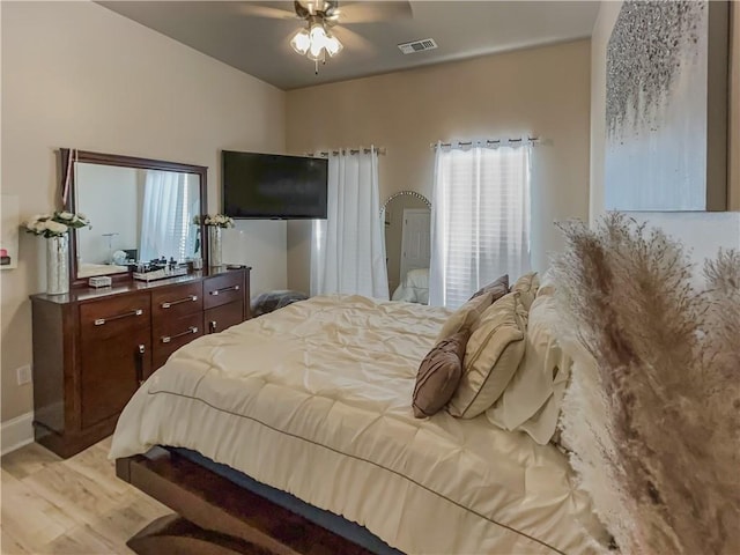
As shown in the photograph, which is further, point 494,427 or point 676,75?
point 494,427

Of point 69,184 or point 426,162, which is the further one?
point 426,162

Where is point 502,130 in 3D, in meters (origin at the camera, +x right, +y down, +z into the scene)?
(1.15, -1.28, 3.81)

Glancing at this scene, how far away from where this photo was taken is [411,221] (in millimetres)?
4320

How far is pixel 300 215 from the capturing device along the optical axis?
14.6 ft

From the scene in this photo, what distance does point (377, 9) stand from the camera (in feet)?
9.95

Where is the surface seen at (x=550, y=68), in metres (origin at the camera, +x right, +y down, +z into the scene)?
(1.49, -1.72, 3.61)

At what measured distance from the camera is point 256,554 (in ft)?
5.19

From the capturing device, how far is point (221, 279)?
3.75 meters

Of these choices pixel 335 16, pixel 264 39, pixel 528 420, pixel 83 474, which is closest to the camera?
pixel 528 420

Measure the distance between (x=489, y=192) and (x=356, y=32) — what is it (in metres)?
1.69

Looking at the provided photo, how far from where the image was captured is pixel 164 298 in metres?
3.19

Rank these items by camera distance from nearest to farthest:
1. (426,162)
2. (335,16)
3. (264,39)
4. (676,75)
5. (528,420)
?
1. (676,75)
2. (528,420)
3. (335,16)
4. (264,39)
5. (426,162)

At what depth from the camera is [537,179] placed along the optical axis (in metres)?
3.75

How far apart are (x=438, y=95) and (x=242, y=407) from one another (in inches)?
135

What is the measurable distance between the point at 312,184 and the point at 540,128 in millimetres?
2213

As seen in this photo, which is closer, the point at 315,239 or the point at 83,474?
the point at 83,474

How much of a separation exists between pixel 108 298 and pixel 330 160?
2653 millimetres

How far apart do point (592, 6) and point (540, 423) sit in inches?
114

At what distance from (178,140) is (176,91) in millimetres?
393

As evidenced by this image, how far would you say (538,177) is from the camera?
3.74 meters

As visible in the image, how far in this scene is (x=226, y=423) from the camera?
5.57 feet

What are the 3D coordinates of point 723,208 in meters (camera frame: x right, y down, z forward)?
(0.70, -0.14, 0.87)
